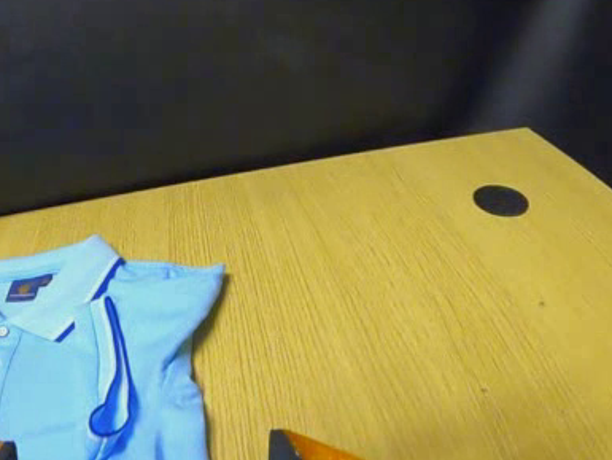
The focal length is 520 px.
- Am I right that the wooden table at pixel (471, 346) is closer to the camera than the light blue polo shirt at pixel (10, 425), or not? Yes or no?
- no
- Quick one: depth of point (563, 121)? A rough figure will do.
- ~69 cm
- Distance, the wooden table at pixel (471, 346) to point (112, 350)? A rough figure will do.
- ~25 cm
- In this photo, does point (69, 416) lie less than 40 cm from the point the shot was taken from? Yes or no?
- yes
